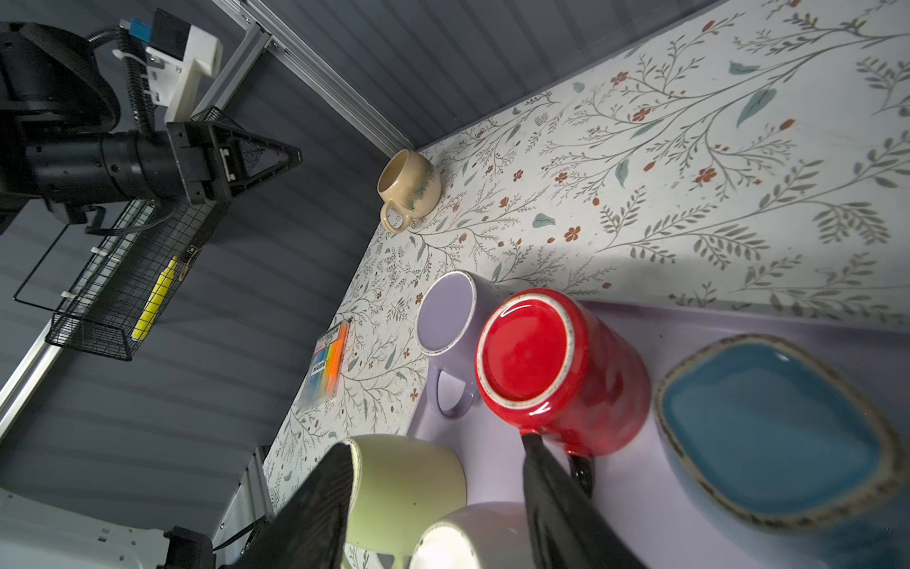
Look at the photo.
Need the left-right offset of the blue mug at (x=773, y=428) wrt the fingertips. right: 102 mm
